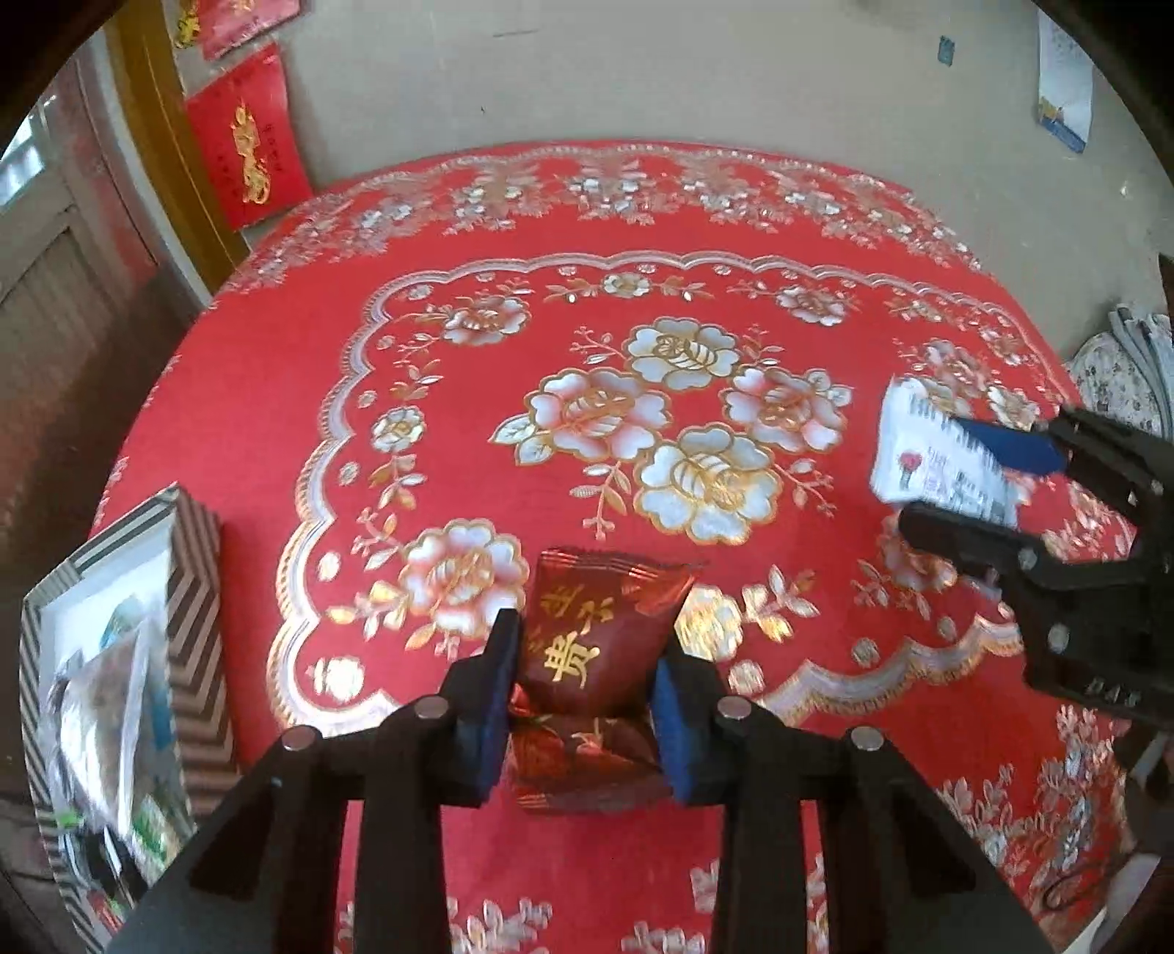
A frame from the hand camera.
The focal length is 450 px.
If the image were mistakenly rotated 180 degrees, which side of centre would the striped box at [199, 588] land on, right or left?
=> right
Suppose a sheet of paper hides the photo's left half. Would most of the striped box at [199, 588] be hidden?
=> yes
